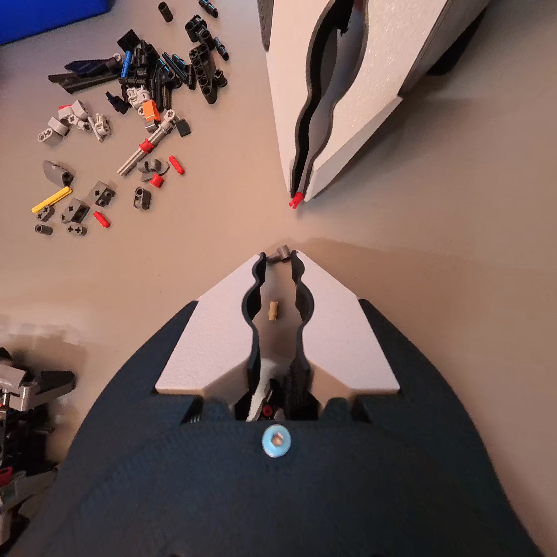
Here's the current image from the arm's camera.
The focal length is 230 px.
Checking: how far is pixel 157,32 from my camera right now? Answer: Somewhere near 18.6 cm.
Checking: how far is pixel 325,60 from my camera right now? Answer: Somewhere near 12.1 cm.
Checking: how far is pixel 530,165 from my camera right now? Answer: Somewhere near 13.0 cm.
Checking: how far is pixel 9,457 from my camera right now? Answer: Somewhere near 16.1 cm.
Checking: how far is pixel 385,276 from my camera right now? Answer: Somewhere near 14.2 cm.
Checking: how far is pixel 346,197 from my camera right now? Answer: Somewhere near 15.0 cm.
